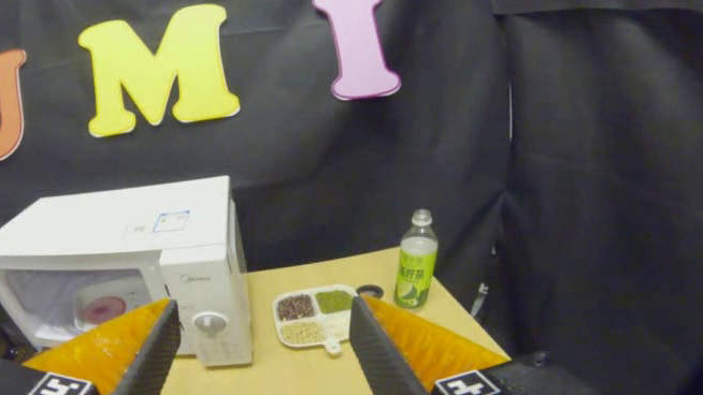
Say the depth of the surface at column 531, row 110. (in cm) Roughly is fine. 85
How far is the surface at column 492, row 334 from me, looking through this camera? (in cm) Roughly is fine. 122
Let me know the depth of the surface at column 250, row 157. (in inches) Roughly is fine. 30
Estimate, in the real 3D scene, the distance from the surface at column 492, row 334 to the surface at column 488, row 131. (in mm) 900
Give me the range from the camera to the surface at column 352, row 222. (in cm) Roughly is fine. 89
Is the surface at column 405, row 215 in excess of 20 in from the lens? Yep
